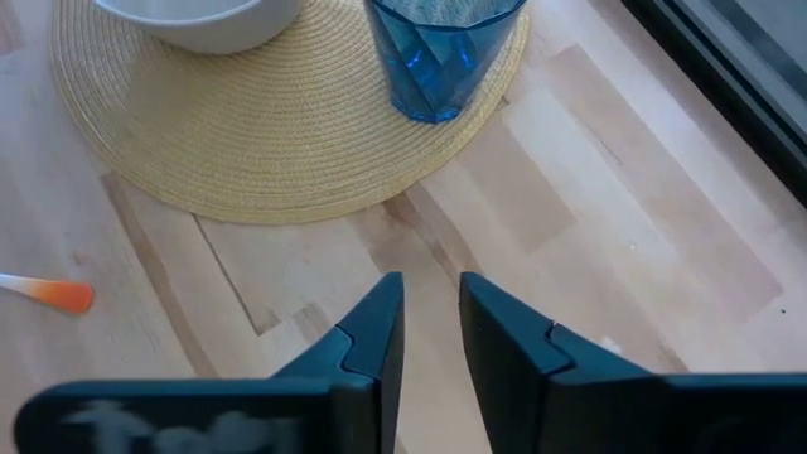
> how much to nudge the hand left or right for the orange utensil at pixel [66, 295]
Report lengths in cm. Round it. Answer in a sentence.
Laterally, the orange utensil at pixel [66, 295] lies away from the gripper tips by 23 centimeters to the left.
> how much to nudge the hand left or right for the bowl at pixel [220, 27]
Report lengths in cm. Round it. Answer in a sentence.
Laterally, the bowl at pixel [220, 27] lies away from the gripper tips by 12 centimeters to the left.
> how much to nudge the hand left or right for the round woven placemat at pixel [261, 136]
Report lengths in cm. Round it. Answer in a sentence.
Laterally, the round woven placemat at pixel [261, 136] lies away from the gripper tips by 11 centimeters to the left.
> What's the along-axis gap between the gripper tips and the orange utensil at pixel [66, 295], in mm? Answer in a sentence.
In the gripper's forward direction, the gap from the tips to the orange utensil at pixel [66, 295] measures 136 millimeters.
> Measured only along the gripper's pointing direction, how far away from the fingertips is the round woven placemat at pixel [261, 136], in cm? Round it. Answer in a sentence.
The round woven placemat at pixel [261, 136] lies ahead of the gripper tips, along the gripper axis, by 20 centimeters.
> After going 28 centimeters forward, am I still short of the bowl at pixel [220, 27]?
no
